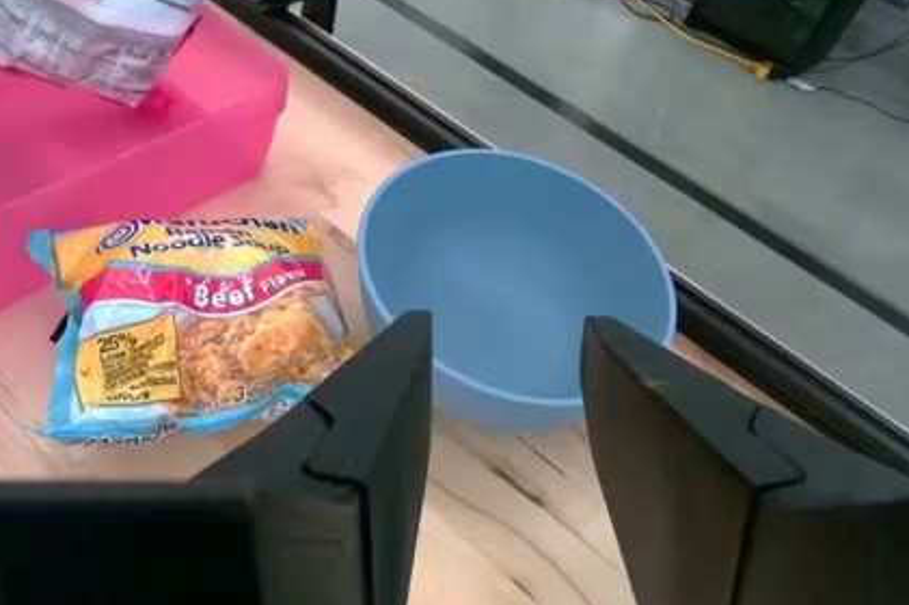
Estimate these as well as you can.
Q: For a 0.2 m opening, is the packet seen at (x=201, y=342) narrow enough?
A: yep
Q: how far is the blue bowl seen at (x=499, y=245) from the packet seen at (x=201, y=342) in real life
Use meters.
A: 0.170 m
Q: Estimate how far from the lens the blue bowl is. Use meters.
A: 0.390 m
